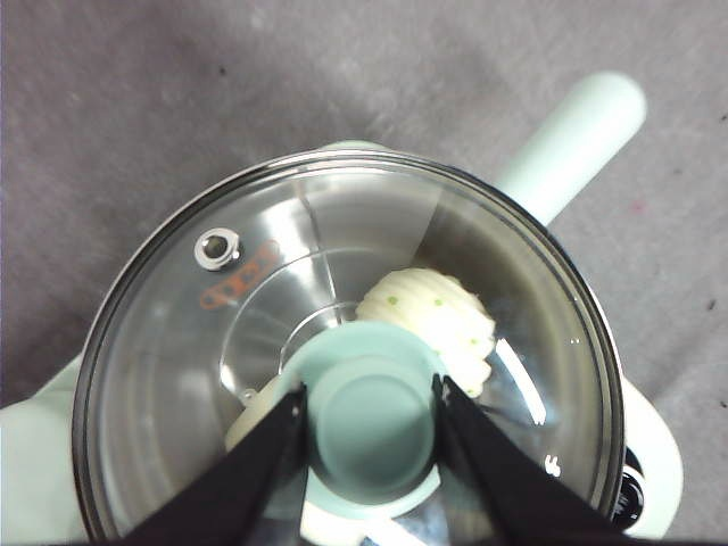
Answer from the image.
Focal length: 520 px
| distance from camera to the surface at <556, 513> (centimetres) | 7.1 |
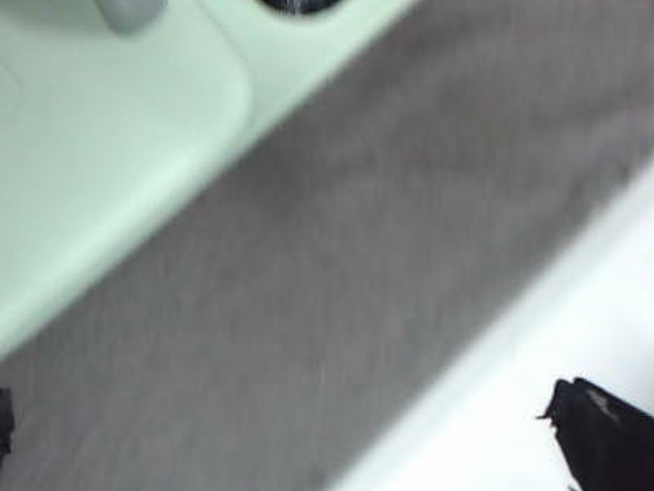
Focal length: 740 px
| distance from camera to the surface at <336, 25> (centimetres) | 31.2 |
